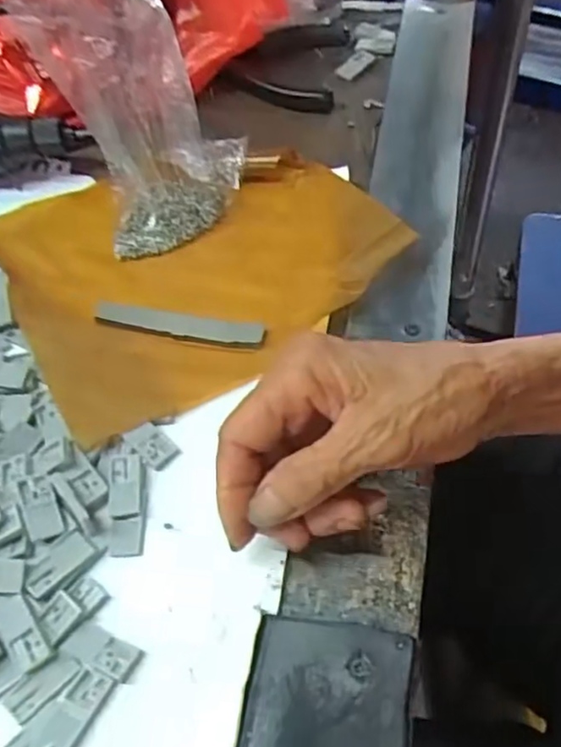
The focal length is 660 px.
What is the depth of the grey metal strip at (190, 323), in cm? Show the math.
Edges: (94, 314), (265, 338)
True size ≈ 8.9 cm
Size in pixels = √((265 − 94)² + (338 − 314)²) = 173 px
Depth = focal length × true size ÷ size in pixels = 660 × 8.9 ÷ 173 = 34.0 cm
